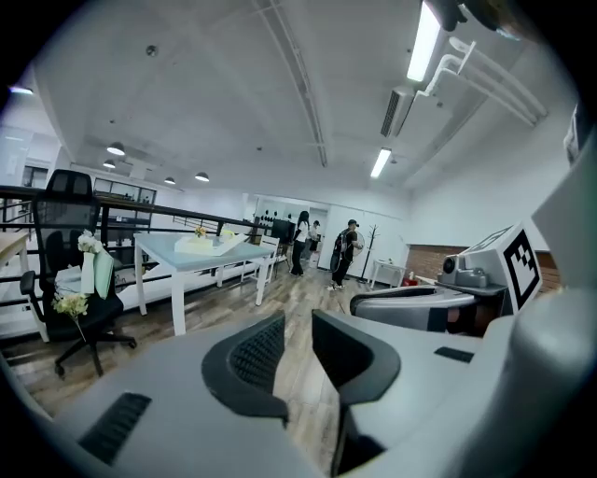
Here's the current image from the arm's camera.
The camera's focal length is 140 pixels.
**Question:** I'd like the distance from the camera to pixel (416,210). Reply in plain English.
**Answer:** Approximately 3.32 m.

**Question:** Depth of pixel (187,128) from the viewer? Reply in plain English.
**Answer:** Estimated at 2.73 m.

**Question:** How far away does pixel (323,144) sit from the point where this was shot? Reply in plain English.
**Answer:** I'd say 3.16 m.

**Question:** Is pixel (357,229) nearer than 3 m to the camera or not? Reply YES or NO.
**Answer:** NO

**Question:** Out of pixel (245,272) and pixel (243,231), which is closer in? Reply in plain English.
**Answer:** Pixel (245,272) sits closer.

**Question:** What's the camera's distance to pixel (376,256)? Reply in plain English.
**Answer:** Approximately 3.89 m.

